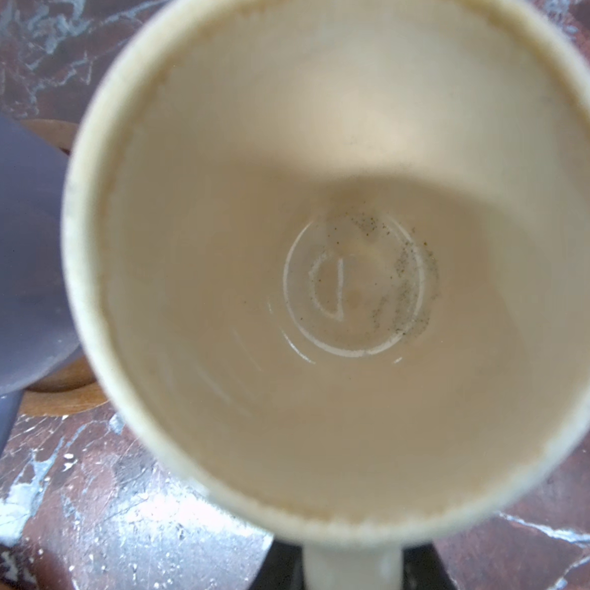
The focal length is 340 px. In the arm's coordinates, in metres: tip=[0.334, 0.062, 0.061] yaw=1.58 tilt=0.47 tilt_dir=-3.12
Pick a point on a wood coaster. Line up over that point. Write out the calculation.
Wood coaster: at (68, 392)
Going straight down, the gripper lands at: (342, 417)
Gap right in the picture ≈ -0.109 m
Gap up in the picture ≈ 0.014 m
Picture right, in the arm's axes = (cos(yaw), sin(yaw)) = (cos(1.58), sin(1.58)) = (-0.009, 1.000)
Picture up, in the arm's axes = (-sin(yaw), cos(yaw)) = (-1.000, -0.009)
Move = gap right × picture right + gap up × picture up = -0.109 × (-0.009, 1.000) + 0.014 × (-1.000, -0.009) = (-0.013, -0.109) m
Target = tip + move = (0.334, 0.062) + (-0.013, -0.109) = (0.321, -0.047) m
Length of the move = √((-0.013)² + (-0.109)²) = 0.110 m
Already lined up (within 0.02 m)? 0.110 ≥ 0.02, so no
